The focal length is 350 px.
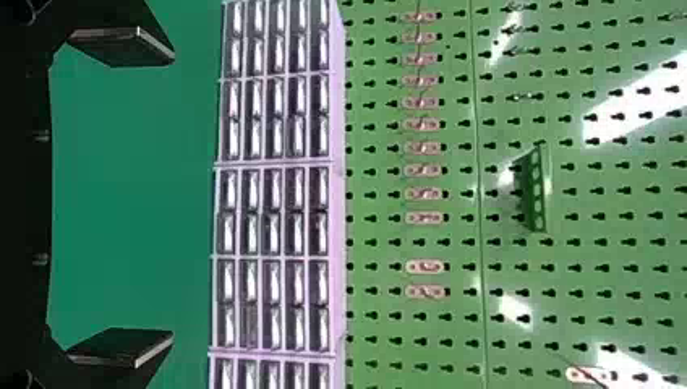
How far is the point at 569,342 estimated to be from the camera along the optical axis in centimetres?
62.6

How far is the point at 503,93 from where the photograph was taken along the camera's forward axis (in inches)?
26.55

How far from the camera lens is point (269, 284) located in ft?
1.986

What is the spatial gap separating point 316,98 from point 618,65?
0.567m

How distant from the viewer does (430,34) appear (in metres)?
0.708

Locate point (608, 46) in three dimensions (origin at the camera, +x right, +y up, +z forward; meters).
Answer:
(0.502, 0.290, 0.660)

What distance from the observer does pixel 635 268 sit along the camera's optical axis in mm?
625

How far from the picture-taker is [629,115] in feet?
2.084

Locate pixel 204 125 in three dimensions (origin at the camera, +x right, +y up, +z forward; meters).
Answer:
(-0.246, 0.127, 0.612)

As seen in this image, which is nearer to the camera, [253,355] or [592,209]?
[253,355]

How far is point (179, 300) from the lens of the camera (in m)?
0.532

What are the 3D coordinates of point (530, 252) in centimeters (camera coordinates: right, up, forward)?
(34.8, -10.2, 65.4)

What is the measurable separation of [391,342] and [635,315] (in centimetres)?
43.7

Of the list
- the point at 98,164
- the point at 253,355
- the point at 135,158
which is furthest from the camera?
the point at 253,355

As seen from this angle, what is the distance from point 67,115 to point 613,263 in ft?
2.769

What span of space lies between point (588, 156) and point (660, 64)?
0.214 meters

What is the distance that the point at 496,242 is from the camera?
2.223ft

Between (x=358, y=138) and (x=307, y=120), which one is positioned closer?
(x=307, y=120)

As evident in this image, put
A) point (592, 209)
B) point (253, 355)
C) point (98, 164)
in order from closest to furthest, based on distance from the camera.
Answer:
point (98, 164) < point (253, 355) < point (592, 209)

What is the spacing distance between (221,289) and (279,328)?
0.125 meters

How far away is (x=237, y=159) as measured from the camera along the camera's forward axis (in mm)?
637

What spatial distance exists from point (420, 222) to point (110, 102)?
1.770ft

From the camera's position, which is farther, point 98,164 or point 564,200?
point 564,200
